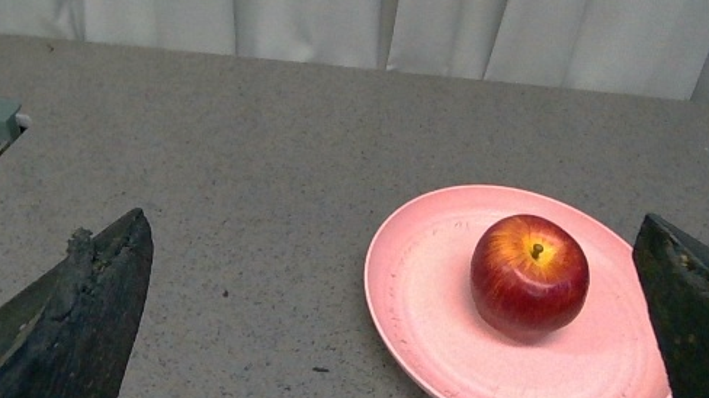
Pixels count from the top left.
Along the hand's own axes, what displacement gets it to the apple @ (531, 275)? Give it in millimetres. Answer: The fingertips will meet the apple @ (531, 275) after a gripper-frame move of 120 mm right, 210 mm down and 202 mm forward.
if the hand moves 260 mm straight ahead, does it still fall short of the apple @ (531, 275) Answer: no
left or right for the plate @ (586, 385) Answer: From what I can see, right.
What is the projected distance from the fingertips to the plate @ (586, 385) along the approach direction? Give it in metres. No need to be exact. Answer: 0.17 m forward.
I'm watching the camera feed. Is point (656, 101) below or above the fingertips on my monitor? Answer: In the photo, point (656, 101) is above the fingertips.
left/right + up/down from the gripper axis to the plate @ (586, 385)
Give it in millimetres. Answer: Move the gripper 157 mm right and 274 mm down.
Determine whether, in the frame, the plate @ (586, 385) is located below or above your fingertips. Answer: In the frame, the plate @ (586, 385) is below the fingertips.
